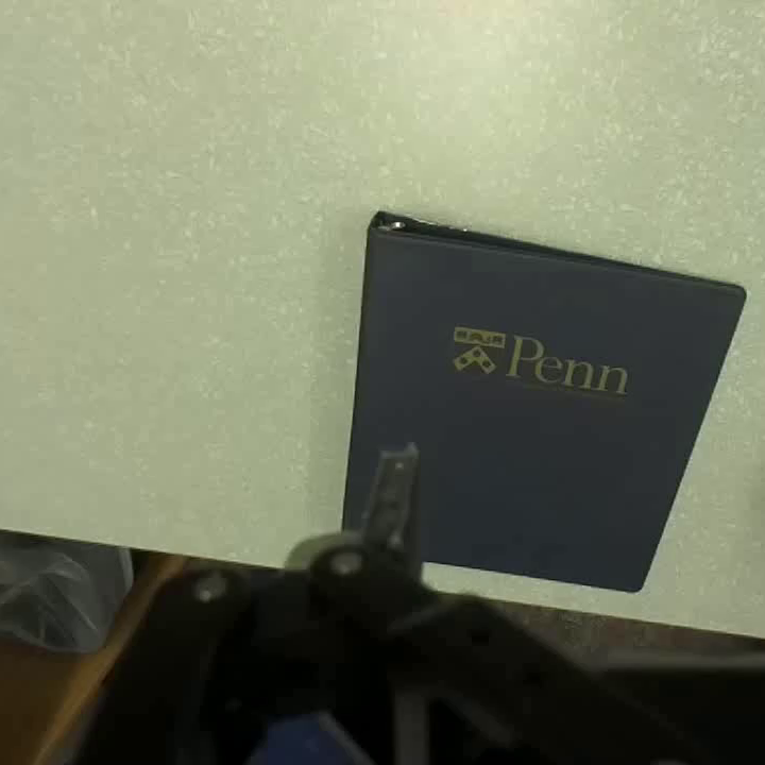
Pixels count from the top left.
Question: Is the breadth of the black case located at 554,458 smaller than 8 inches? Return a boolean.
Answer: False

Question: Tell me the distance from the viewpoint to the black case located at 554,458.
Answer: 613 millimetres.

